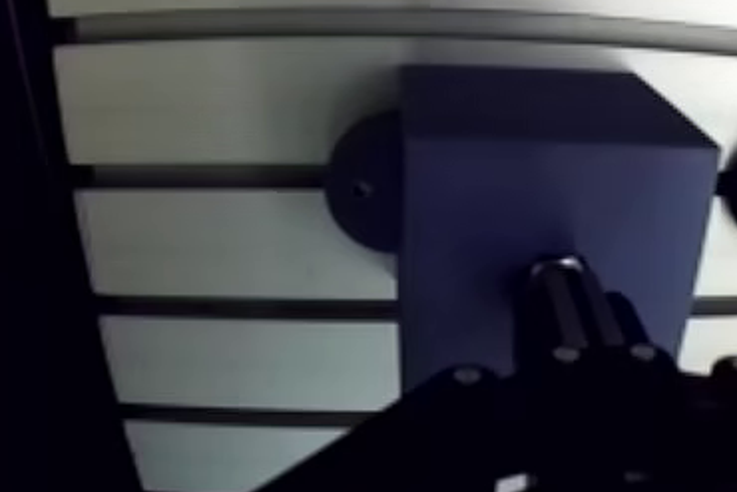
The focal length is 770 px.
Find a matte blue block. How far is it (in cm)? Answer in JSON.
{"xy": [562, 168], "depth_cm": 17.1}
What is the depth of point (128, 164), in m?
0.237
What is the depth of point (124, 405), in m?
0.285
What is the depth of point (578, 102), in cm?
20.0
